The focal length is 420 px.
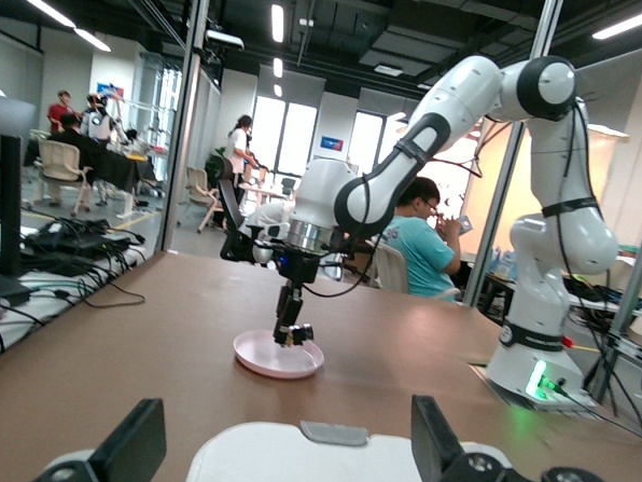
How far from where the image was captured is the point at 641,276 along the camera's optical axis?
169.1cm

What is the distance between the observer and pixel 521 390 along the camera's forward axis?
889mm

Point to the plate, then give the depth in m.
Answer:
(277,356), 0.840 m

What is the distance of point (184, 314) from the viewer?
98.4cm

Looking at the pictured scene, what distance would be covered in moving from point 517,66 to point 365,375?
2.220 feet

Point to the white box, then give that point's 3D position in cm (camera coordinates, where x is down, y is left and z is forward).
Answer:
(324,468), at (18.5, -0.3, 33.4)

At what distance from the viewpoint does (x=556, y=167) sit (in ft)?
2.773

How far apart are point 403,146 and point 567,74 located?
33.9cm

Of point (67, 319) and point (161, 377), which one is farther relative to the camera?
point (67, 319)

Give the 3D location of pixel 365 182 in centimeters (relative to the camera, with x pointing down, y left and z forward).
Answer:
(-9.5, -7.4, 69.0)

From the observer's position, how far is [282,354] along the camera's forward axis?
2.791 ft

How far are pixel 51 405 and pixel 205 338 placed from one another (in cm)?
33.8

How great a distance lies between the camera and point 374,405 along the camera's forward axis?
74.8 cm

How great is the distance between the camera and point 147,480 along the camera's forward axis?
0.133 m

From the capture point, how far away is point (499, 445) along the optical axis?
70.1 centimetres

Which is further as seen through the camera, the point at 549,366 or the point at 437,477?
the point at 549,366

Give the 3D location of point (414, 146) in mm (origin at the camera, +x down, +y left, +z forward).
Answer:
(-160, -157, 707)

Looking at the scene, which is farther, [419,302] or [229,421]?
[419,302]

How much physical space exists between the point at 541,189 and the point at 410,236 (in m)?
1.273
